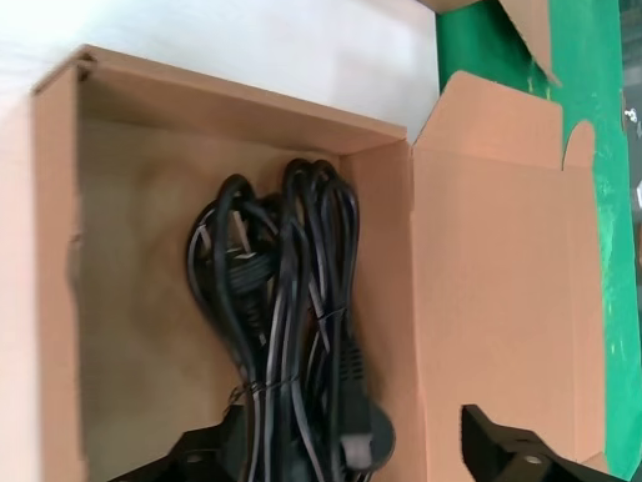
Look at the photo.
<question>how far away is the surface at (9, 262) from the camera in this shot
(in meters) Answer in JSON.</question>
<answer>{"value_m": 0.179}</answer>
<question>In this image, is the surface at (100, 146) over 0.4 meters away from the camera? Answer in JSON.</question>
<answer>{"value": false}</answer>
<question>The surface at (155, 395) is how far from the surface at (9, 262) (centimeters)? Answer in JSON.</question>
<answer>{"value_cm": 7.8}</answer>
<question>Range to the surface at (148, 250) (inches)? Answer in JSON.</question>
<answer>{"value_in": 8.2}</answer>
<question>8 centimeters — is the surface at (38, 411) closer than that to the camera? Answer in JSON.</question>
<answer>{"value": false}</answer>
